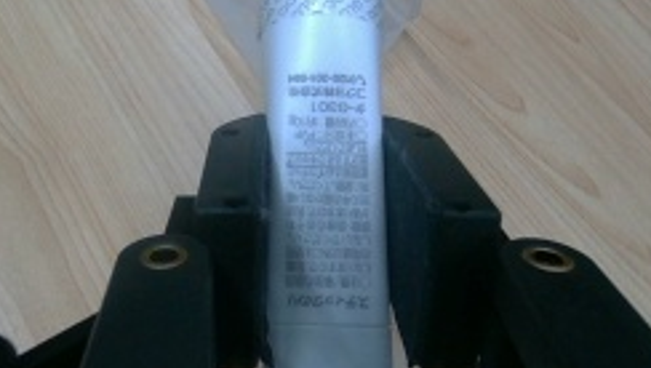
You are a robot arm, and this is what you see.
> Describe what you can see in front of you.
A pale tube with printed Japanese text, upside down in this view, is between the two black jaws of your gripper. Something clear and plastic-looking is around its far end. Below is a light brown surface that looks like wood.
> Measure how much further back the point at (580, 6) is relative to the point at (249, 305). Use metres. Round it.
0.25 metres.
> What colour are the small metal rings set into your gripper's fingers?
Brass or dull gold
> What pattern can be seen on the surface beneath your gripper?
It has a streaky wood-grain pattern.
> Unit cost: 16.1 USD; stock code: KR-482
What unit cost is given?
The unit cost given is 16.1 USD.
